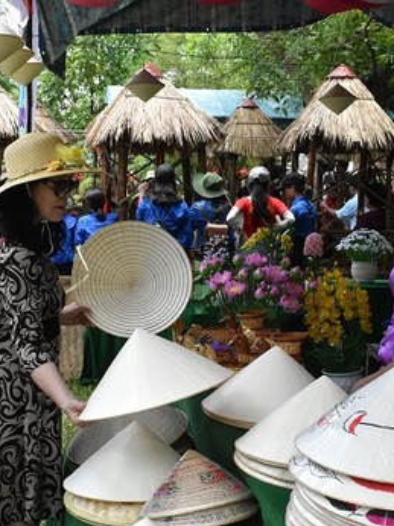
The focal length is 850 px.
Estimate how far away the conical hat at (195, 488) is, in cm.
186.9
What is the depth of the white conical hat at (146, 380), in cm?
202.5
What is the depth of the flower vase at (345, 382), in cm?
381.4
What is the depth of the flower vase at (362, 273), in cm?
533.6
